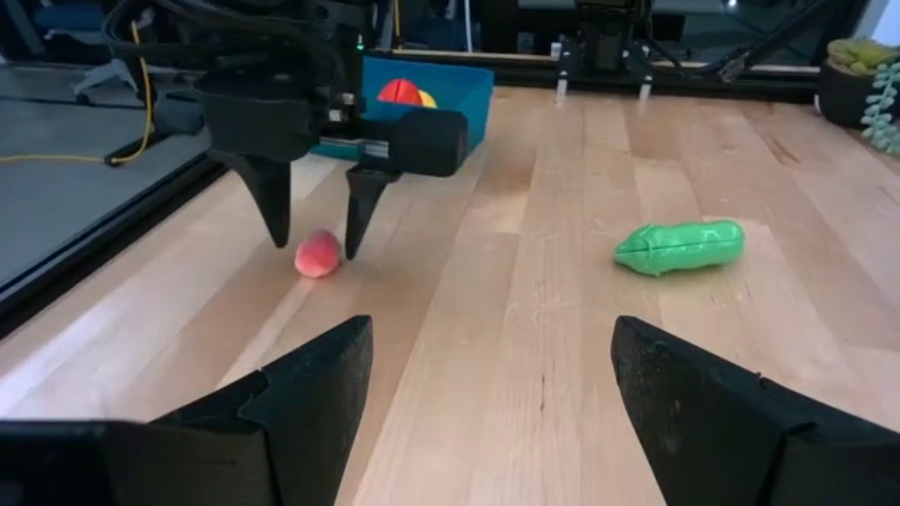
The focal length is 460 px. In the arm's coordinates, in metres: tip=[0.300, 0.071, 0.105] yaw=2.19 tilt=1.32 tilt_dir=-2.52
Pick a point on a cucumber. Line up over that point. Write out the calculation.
Cucumber: at (664, 248)
Going straight down, the gripper lands: below the image
Error right in the image ~ 0.123 m
Error up in the image ~ 0.166 m
Image right, in the arm's axes = (cos(yaw), sin(yaw)) = (cos(2.19), sin(2.19)) = (-0.580, 0.814)
Image up, in the arm's axes = (-sin(yaw), cos(yaw)) = (-0.814, -0.580)
Move = error right * image right + error up * image up = 0.123 * (-0.580, 0.814) + 0.166 * (-0.814, -0.580) = (-0.206, 0.004) m
Target = tip + move = (0.300, 0.071) + (-0.206, 0.004) = (0.094, 0.075) m
Distance to move = sqrt((-0.206)**2 + 0.004**2) = 0.206 m
Lined up before moving (within 0.02 m)? 0.206 >= 0.02, so no
